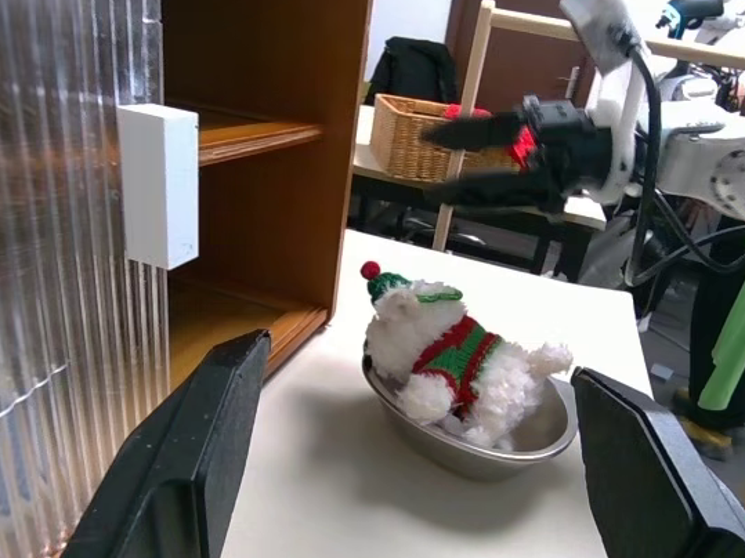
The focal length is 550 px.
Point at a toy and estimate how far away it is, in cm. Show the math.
Position in the image: (474, 383)
Opposite edges: (372, 322), (535, 407)
Size in pixels = sqrt((535 - 372)^2 + (407 - 322)^2) = 184 px
Real size: about 12.7 cm
Depth = focal length * real size / size in pixels = 550 * 12.7 / 184 = 38.0 cm
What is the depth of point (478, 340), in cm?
37.4
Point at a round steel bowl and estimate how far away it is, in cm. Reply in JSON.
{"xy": [548, 431], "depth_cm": 37.8}
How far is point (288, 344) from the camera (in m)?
0.43
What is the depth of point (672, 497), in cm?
7.4
